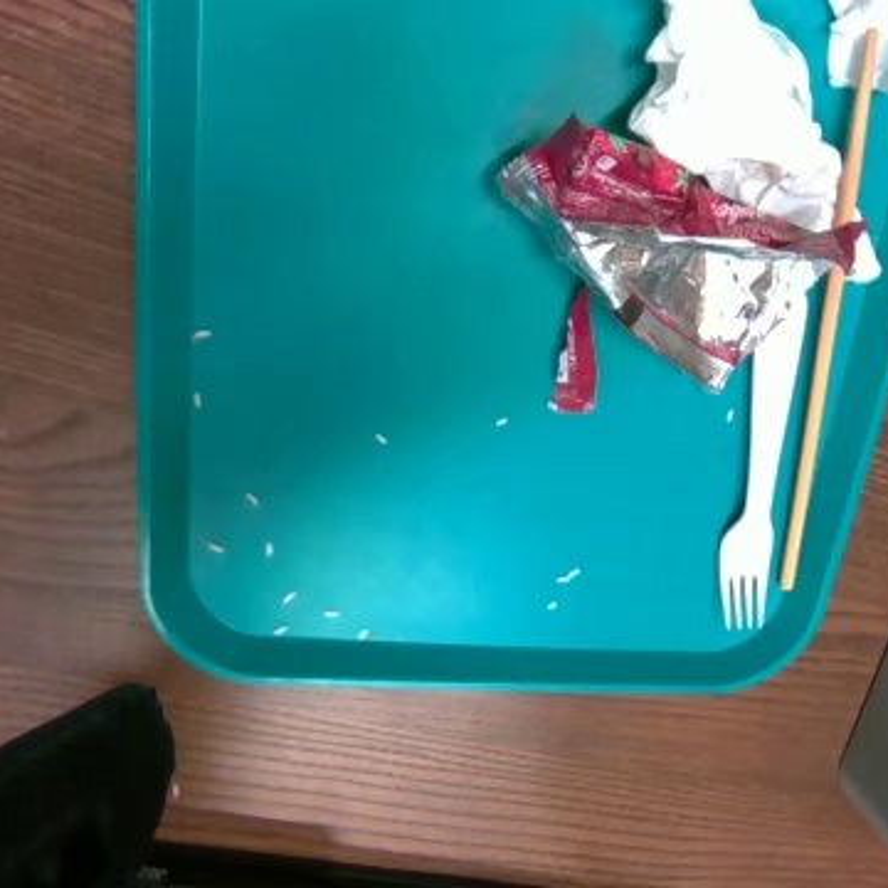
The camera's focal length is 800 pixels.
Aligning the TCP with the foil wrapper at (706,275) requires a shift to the right.
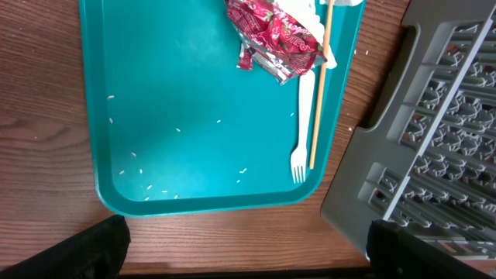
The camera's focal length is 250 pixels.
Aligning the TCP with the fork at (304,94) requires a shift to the right.
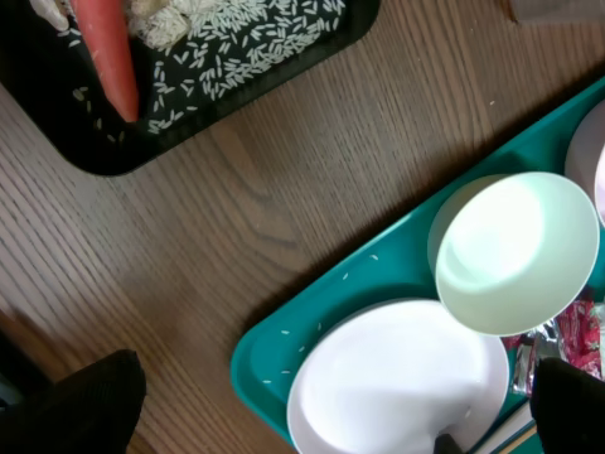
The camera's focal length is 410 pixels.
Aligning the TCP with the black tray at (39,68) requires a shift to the left.
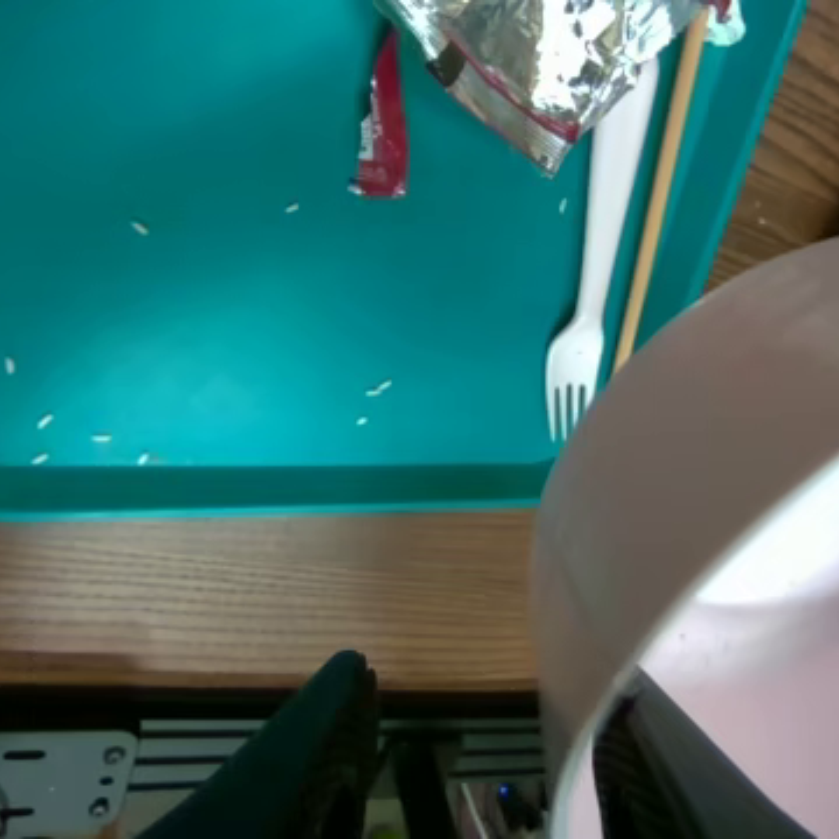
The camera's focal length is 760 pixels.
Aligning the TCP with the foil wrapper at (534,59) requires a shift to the right.
